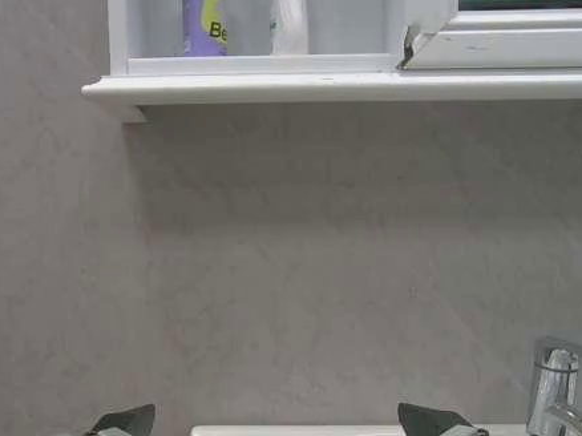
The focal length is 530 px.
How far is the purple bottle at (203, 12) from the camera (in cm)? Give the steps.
True span ≈ 3.8 cm
Opposite edges: (184, 12), (223, 12)
Apparent span = 223 - 184 = 39 px
Distance = focal length * true span / apparent span = 530 * 3.8 / 39 = 51.6 cm
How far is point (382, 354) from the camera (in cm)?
63.4
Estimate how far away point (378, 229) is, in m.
0.613
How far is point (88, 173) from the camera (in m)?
0.619
